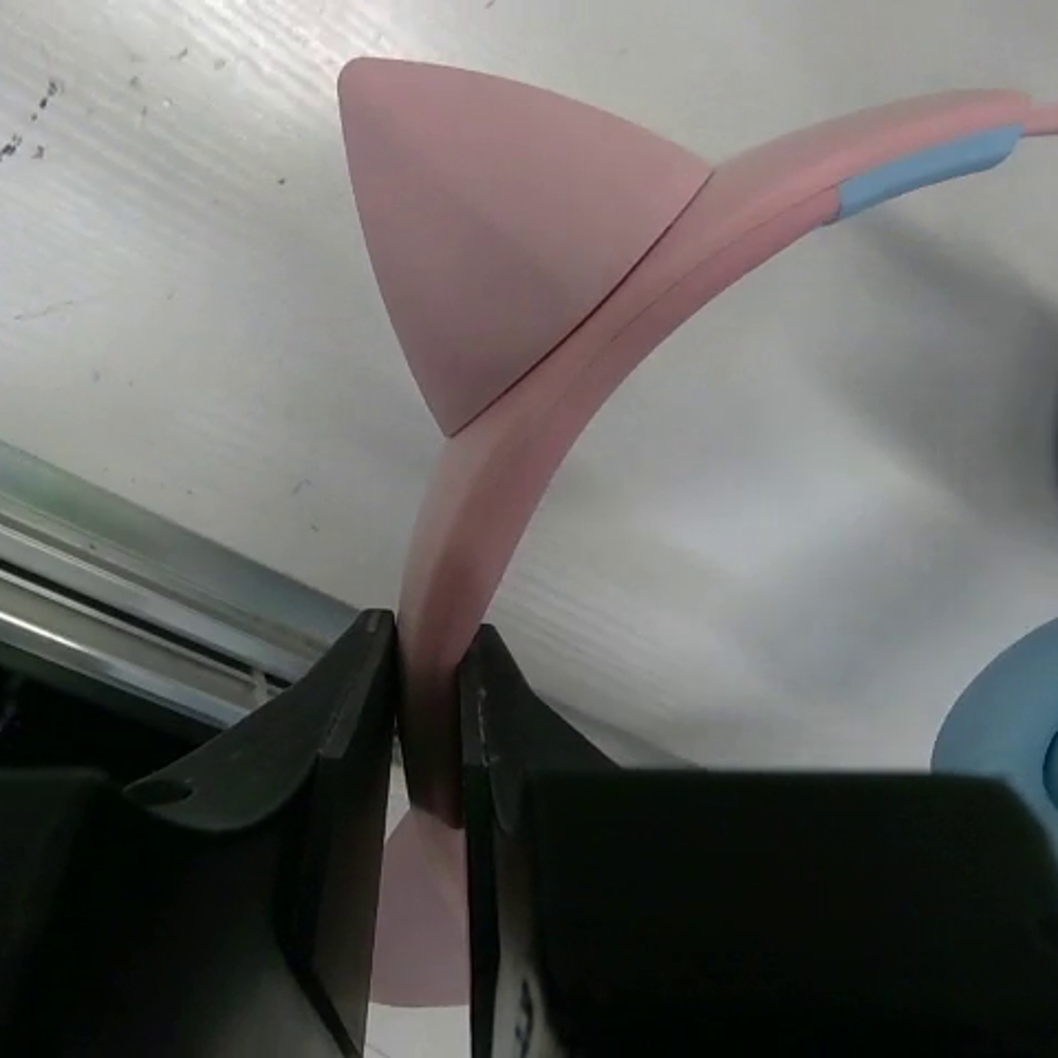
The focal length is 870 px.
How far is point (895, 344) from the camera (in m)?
0.25
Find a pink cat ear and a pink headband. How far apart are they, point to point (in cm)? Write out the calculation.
Pink cat ear: pixel (512, 199), depth ≈ 12.0 cm
Pink headband: pixel (545, 236), depth ≈ 12.2 cm
Offset across the image ≈ 0.7 cm
Depth offset = 12.2 - 12.0 = 0.2 cm
Distance = sqrt(offset across the image^2 + depth offset^2) = sqrt(0.7^2 + 0.2^2) = 0.7 cm
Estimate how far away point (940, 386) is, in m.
0.26
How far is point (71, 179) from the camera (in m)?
0.21
